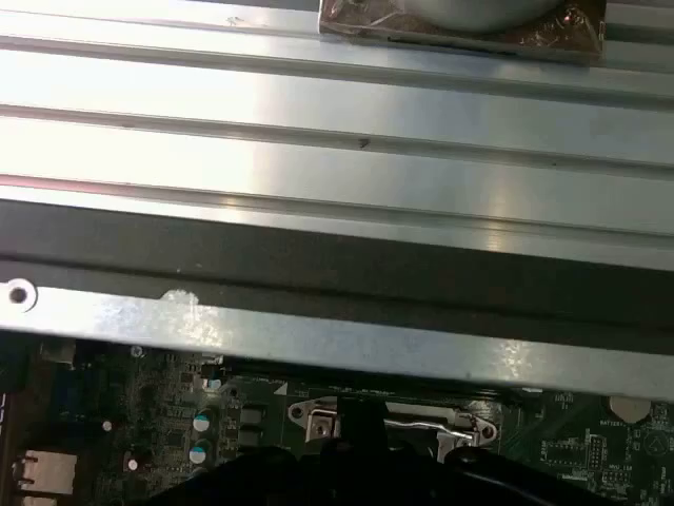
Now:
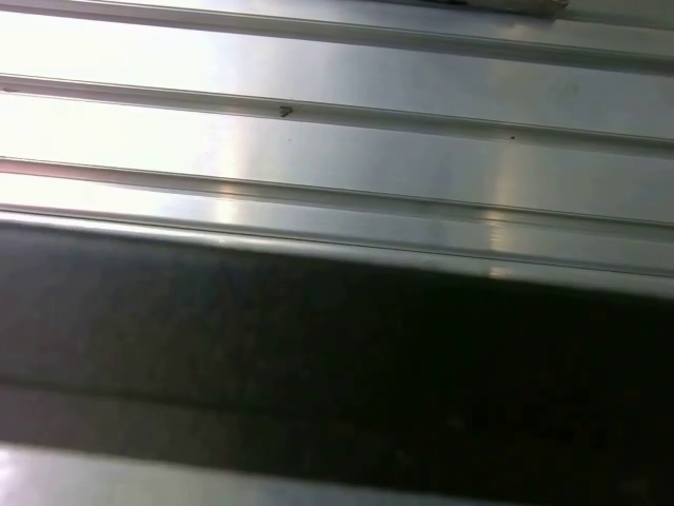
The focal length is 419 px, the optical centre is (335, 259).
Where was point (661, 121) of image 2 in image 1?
out of view
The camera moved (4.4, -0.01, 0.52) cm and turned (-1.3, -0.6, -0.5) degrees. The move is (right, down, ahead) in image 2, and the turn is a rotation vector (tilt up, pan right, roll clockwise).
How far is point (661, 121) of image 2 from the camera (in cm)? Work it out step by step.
Match in image 1: out of view, so can't triangulate
Estimated depth ~ 19.9 cm
